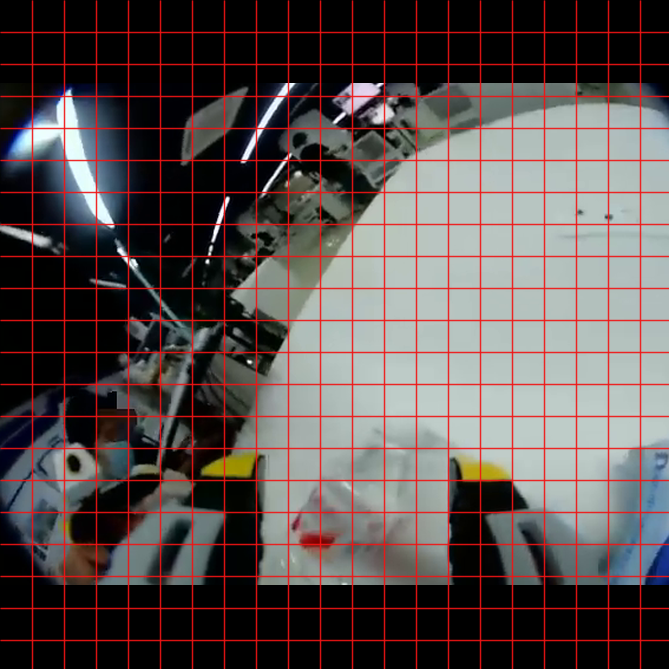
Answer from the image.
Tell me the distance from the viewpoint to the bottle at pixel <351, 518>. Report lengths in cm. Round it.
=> 11 centimeters
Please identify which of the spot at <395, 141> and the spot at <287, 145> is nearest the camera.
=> The spot at <395, 141>
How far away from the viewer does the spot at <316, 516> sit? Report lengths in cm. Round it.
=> 12 centimeters
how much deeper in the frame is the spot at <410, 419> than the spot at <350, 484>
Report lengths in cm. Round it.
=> 6 centimeters
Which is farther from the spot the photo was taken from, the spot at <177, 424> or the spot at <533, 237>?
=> The spot at <177, 424>
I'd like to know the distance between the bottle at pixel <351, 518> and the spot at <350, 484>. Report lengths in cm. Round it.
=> 2 centimeters
